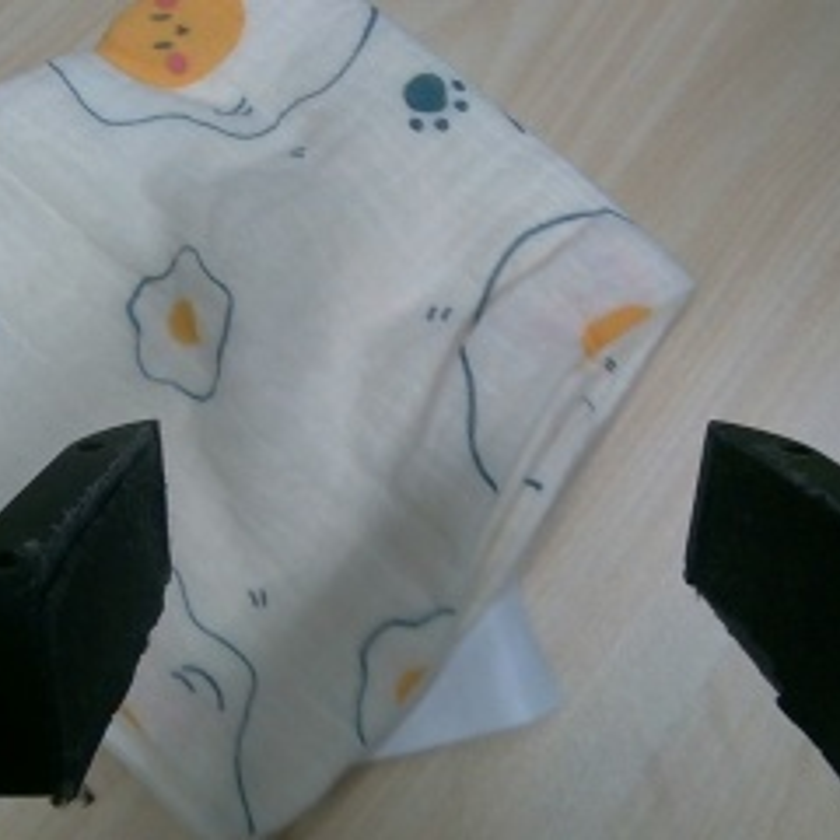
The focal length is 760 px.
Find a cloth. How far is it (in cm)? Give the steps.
Pixel: (236, 236)
Endpoints: (4, 85), (484, 604)
Apparent span = √((484 − 4)² + (604 − 85)²) = 707 px
Physical span ≈ 14.8 cm
Distance = focal length × physical span ÷ apparent span = 760 × 14.8 ÷ 707 = 15.9 cm
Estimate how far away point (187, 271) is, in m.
0.156
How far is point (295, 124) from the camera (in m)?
0.169
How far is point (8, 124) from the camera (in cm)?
16.1
